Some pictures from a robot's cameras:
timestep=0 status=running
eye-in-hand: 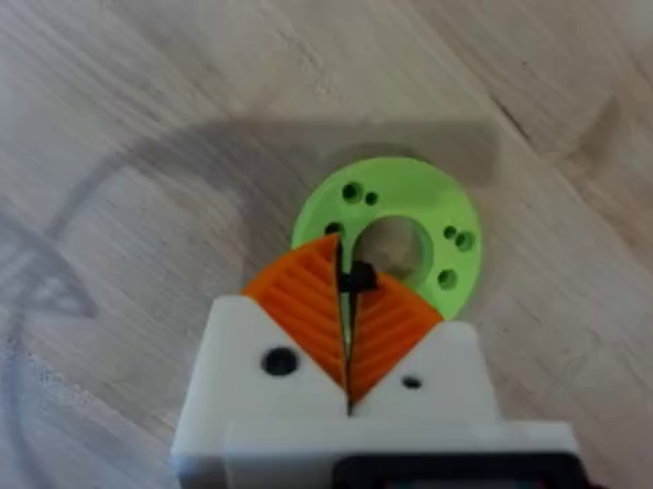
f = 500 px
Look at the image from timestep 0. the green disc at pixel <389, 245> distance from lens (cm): 23.6
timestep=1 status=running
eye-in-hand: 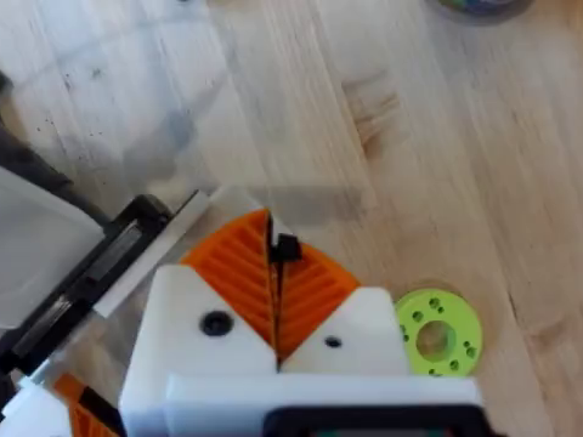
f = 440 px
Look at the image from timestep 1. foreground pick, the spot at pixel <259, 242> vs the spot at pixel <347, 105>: spot at pixel <259, 242>
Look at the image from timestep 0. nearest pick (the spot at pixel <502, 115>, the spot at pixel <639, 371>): spot at pixel <502, 115>
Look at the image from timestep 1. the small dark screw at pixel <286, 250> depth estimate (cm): 17.8
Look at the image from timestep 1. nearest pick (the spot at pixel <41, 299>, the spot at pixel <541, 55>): spot at pixel <41, 299>
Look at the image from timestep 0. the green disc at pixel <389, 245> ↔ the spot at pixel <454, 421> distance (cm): 12.6
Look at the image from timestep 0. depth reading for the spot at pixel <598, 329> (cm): 26.6
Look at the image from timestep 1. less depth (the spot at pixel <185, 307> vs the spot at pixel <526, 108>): spot at pixel <185, 307>
